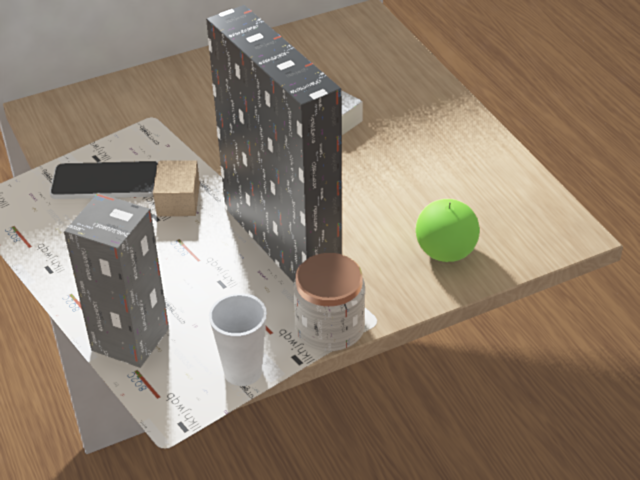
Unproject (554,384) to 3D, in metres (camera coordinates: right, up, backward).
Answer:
(0.512, -0.316, -2.552)

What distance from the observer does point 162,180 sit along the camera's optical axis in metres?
1.610

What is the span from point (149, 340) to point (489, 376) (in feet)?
4.265

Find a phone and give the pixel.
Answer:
(104,179)

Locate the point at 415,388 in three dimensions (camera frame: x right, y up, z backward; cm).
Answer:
(20.9, -32.4, -255.1)

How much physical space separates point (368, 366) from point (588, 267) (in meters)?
1.097

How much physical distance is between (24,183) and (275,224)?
416 mm

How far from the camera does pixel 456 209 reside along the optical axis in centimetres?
150.7

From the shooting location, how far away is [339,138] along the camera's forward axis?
4.451ft

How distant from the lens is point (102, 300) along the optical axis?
1.360 meters

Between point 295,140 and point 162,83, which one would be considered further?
point 162,83

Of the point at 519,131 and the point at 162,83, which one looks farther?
the point at 519,131

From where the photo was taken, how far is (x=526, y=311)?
2.711 m

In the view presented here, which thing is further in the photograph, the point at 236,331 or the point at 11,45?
the point at 11,45

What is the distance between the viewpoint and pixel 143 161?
1.696m

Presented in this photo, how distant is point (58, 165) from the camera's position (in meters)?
1.693

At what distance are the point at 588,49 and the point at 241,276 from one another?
2.232 meters

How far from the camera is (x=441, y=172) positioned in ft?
5.512
